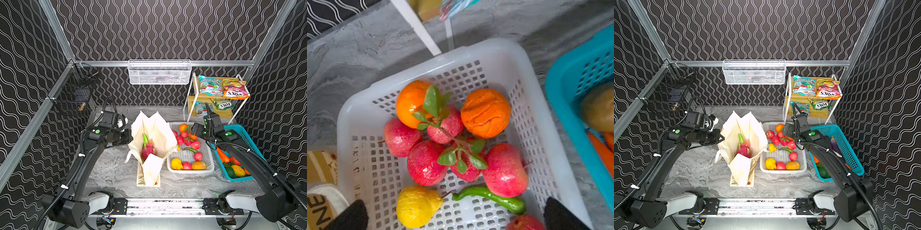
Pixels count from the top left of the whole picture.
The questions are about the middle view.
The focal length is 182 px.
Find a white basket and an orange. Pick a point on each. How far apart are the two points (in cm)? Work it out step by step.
White basket: at (486, 52), depth: about 21.3 cm
Orange: at (485, 112), depth: about 24.0 cm
Difference in the image plane: about 6.8 cm
Depth difference = 24.0 - 21.3 = 2.7 cm
Total distance = sqrt(difference in the image plane^2 + depth difference^2) = sqrt(6.8^2 + 2.7^2) = 7.3 cm
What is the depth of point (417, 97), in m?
0.21
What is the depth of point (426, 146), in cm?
25.8
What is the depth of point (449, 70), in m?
0.23
